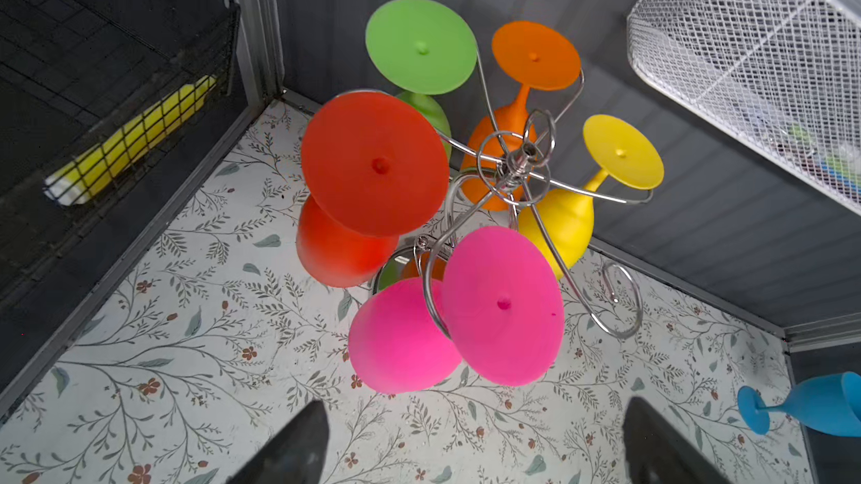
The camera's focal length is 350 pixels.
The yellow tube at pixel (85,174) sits 22.0 centimetres from the gripper's fingertips.
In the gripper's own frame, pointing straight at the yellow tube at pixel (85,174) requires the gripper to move up.
